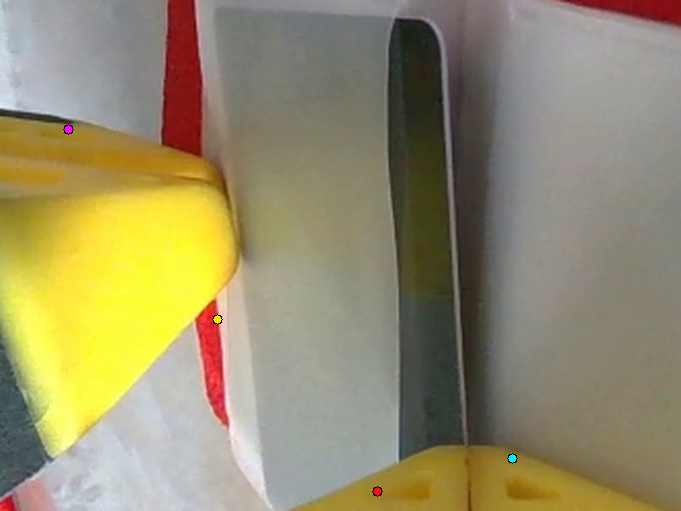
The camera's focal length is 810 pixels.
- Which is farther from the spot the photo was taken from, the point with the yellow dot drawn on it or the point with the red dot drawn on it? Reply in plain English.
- Of the point with the yellow dot drawn on it and the point with the red dot drawn on it, the one farther from the camera is the point with the yellow dot drawn on it.
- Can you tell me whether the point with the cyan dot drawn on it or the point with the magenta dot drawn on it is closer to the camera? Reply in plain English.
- Of the point with the cyan dot drawn on it and the point with the magenta dot drawn on it, the shallower in depth is the point with the cyan dot drawn on it.
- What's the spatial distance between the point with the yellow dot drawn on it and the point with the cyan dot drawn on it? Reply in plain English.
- In the real scene, the point with the yellow dot drawn on it and the point with the cyan dot drawn on it are separated by 9.1 cm, point to point.
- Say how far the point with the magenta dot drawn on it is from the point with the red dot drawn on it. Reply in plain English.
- The Euclidean distance from the point with the magenta dot drawn on it to the point with the red dot drawn on it measures 9.7 cm.
